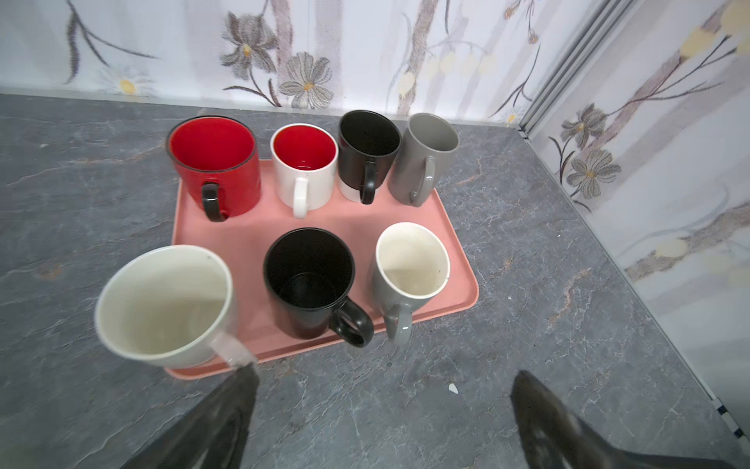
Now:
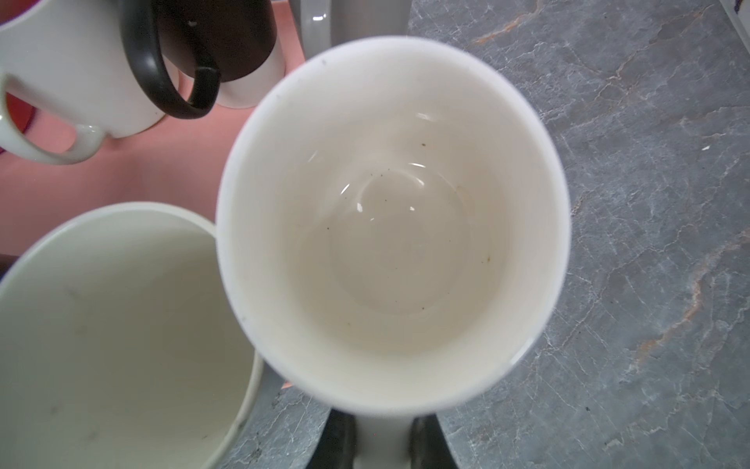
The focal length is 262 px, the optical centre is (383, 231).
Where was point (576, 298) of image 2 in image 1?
[520, 296]
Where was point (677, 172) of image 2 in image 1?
[550, 245]
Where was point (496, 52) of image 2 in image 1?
[467, 189]
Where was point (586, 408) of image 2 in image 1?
[534, 345]
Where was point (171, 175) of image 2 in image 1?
[332, 229]
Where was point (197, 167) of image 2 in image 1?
[344, 226]
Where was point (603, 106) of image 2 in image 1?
[515, 215]
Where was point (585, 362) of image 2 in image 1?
[529, 324]
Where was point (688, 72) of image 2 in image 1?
[545, 204]
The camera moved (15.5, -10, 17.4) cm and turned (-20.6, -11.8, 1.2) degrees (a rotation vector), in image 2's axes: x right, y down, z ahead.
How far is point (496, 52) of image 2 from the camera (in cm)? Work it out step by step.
In image 1: (467, 189)
Lens distortion: small, but non-square pixels can throw off triangulation
Depth by eye: about 23.6 cm
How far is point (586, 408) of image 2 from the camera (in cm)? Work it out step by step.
In image 1: (534, 345)
Lens distortion: small, but non-square pixels can throw off triangulation
Depth by eye: about 17.9 cm
